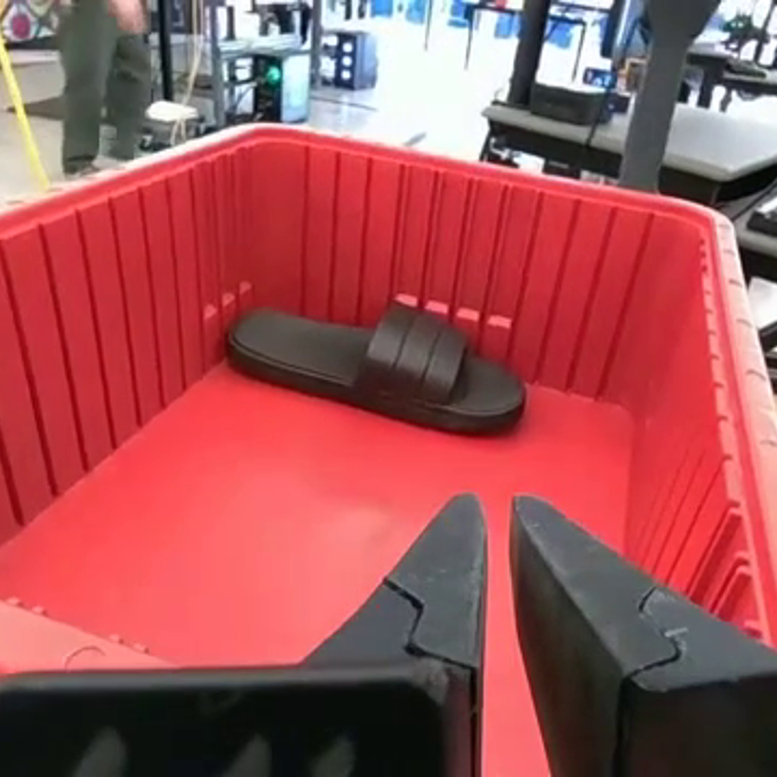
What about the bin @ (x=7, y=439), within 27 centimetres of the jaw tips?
No
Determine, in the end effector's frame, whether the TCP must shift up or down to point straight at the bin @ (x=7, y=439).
Down
